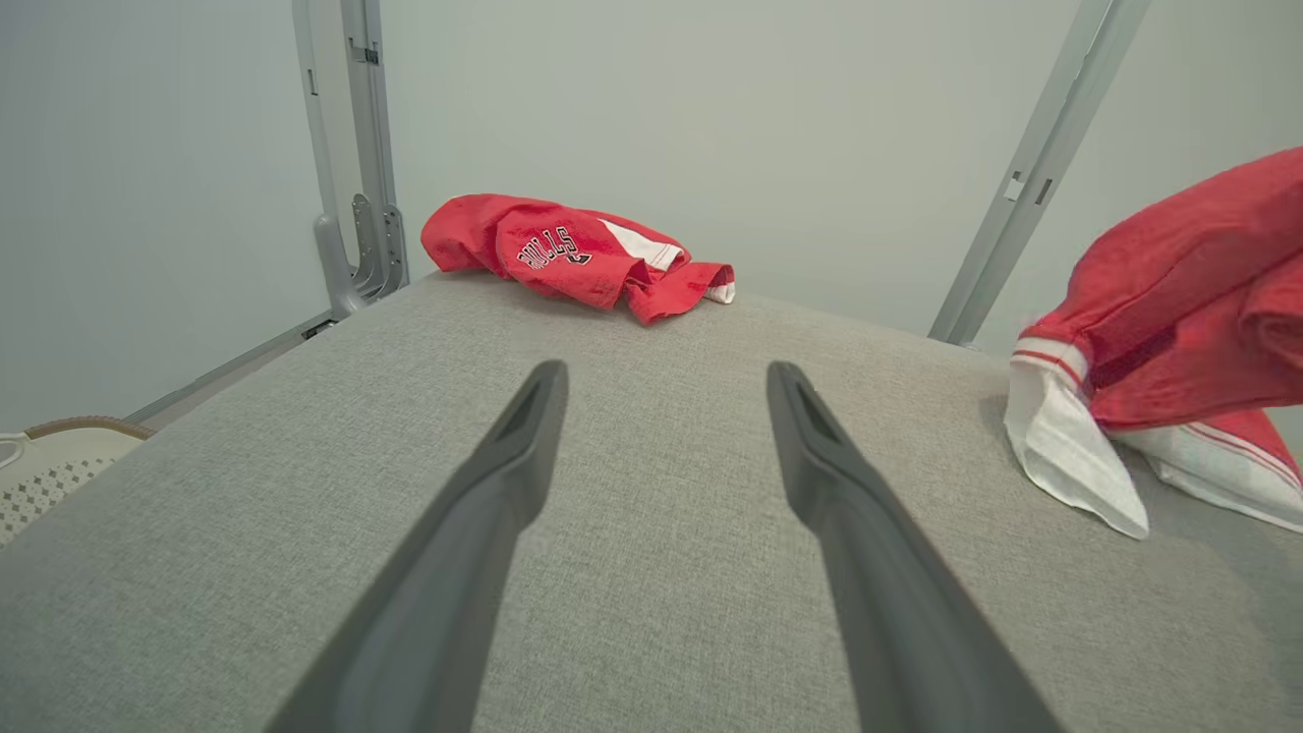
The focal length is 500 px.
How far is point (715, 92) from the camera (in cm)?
62.6
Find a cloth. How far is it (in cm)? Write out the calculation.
Pixel: (576, 252)
Edge pixels: (431, 217), (732, 297)
Span in the image = √((732 − 431)² + (297 − 217)²) = 311 px
Physical span ≈ 27.9 cm
Depth = focal length × physical span ÷ span in the image = 500 × 27.9 ÷ 311 = 44.9 cm
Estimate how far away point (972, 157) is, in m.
0.591
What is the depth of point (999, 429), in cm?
34.9
